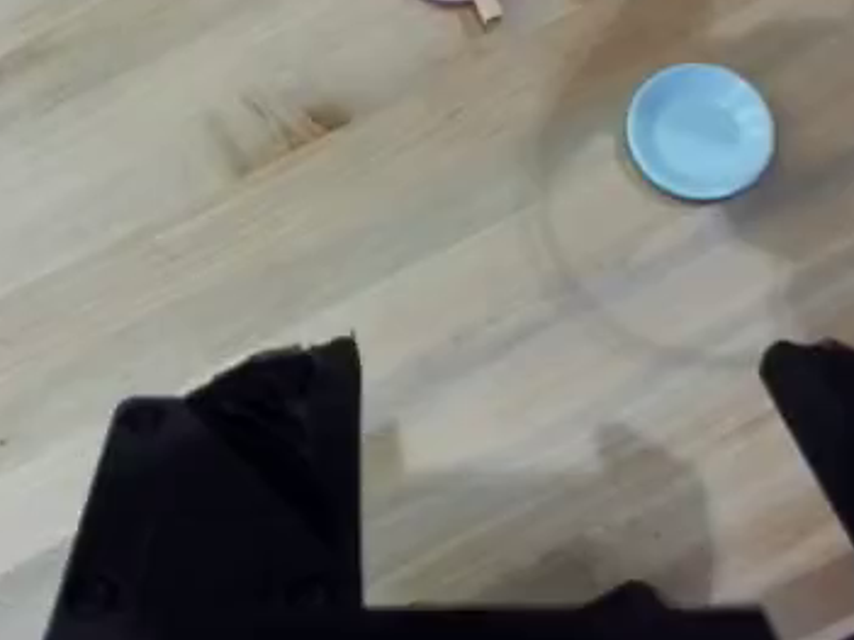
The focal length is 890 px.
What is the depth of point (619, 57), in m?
0.51
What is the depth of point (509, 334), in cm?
47.7
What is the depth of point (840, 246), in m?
0.48
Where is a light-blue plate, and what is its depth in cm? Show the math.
Position in the image: (701, 120)
Endpoints: (626, 132), (774, 132)
Span in the image = 774 - 626 = 148 px
True span ≈ 8.0 cm
Distance from the camera = focal length · true span / span in the image = 890 · 8.0 / 148 = 48.1 cm
